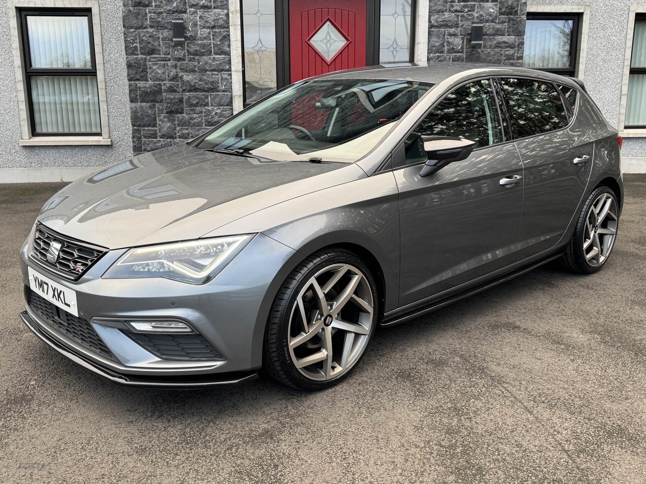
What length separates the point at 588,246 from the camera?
471 centimetres

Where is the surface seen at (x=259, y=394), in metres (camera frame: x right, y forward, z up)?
(-0.32, 3.01, -0.77)

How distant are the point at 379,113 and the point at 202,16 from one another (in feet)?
17.8

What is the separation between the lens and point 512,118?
3.92 metres

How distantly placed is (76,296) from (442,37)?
23.4 ft

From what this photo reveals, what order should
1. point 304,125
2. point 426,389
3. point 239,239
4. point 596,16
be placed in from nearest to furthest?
1. point 239,239
2. point 426,389
3. point 304,125
4. point 596,16

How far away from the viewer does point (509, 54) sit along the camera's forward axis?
335 inches

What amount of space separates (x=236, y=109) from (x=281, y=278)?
606cm

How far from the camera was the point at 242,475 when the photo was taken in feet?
7.80

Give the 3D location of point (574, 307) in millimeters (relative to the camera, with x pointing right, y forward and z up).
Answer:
(1750, 4184, -458)

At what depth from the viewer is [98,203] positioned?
2.98m

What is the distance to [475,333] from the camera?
12.3 feet

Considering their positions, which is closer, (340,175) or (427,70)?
(340,175)

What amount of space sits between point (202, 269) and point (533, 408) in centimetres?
170

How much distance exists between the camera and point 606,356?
344 cm

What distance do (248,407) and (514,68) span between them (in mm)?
2977

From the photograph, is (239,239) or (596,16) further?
(596,16)

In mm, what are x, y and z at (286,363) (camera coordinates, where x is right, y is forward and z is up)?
(-169, 2779, -564)

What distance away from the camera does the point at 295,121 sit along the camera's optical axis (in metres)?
3.74

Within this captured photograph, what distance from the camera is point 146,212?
274 centimetres

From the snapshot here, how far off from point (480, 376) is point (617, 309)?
1549 millimetres

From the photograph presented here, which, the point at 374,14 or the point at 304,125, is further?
the point at 374,14

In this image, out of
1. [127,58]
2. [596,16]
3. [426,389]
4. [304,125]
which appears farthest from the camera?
[596,16]
